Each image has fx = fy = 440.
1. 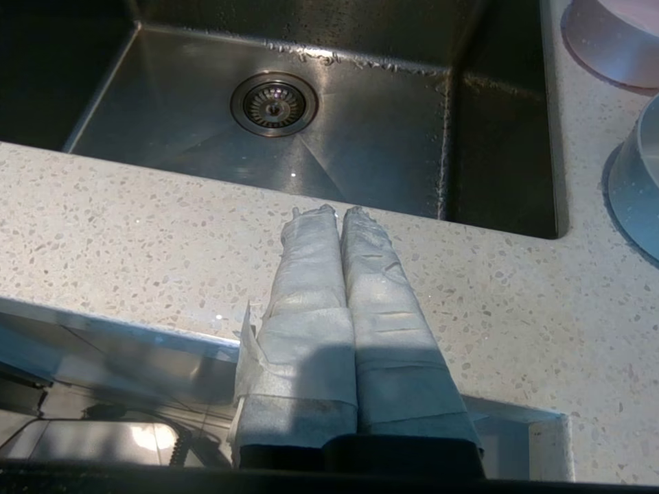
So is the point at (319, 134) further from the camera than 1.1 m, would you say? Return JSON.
{"answer": false}
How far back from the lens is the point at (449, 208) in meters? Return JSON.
{"answer_m": 0.523}
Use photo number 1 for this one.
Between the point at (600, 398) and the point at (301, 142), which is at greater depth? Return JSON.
{"answer": "point at (301, 142)"}
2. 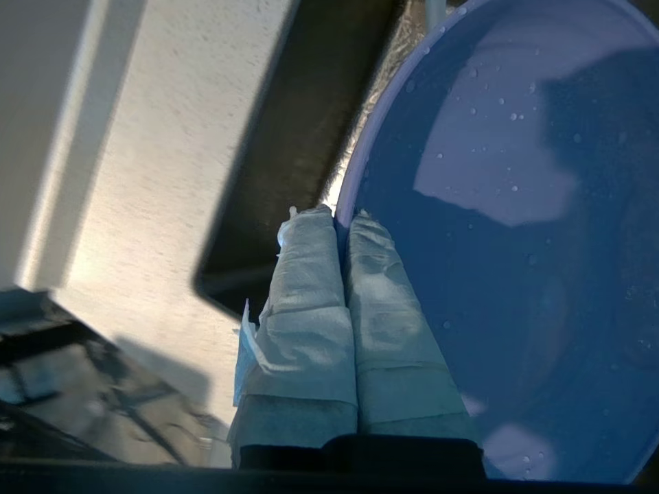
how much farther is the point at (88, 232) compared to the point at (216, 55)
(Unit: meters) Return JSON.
{"answer_m": 0.066}
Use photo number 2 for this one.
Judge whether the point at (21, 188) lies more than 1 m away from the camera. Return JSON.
{"answer": false}
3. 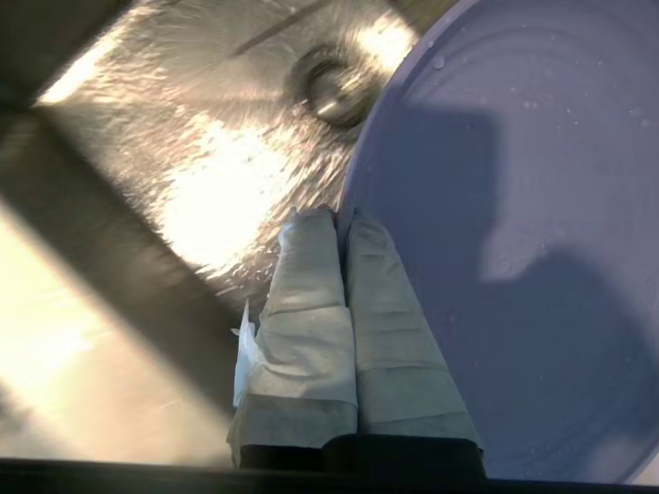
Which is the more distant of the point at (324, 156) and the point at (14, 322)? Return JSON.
{"answer": "point at (324, 156)"}
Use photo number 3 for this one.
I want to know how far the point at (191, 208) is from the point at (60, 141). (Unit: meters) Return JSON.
{"answer_m": 0.167}
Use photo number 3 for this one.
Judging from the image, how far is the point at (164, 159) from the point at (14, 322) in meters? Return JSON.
{"answer_m": 0.270}
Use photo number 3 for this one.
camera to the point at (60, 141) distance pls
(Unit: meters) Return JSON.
{"answer_m": 0.486}
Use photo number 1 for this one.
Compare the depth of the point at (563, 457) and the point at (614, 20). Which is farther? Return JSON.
{"answer": "point at (614, 20)"}
